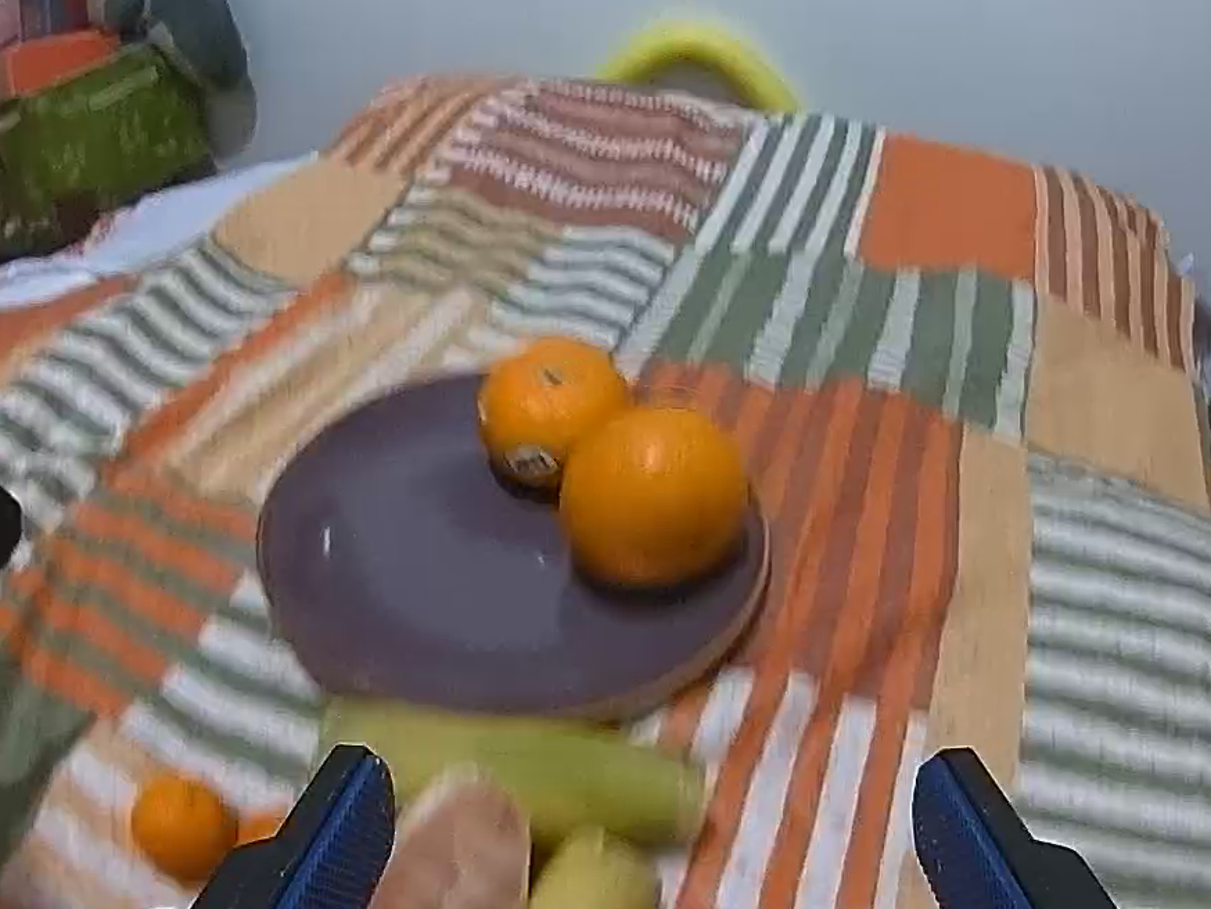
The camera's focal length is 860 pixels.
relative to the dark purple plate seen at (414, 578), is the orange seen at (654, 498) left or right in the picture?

right

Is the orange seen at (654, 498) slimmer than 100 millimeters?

yes

